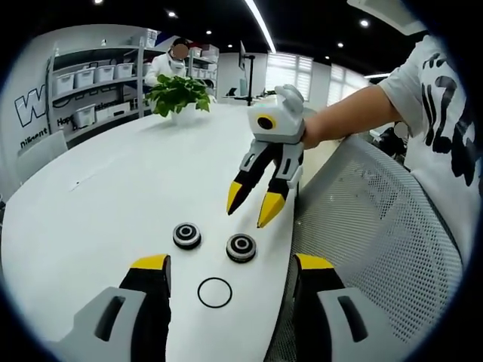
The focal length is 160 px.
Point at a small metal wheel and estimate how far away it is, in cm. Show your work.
Location: (240, 245)
Opposite edges: (226, 248), (255, 248)
Size in pixels = 255 - 226 = 29 px
Actual size ≈ 4.0 cm
Depth = focal length × actual size / size in pixels = 160 × 4.0 / 29 = 22.1 cm
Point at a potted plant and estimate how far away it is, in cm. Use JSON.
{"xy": [179, 96], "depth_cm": 69.2}
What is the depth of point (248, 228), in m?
0.262
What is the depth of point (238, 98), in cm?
183.9
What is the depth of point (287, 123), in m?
0.191
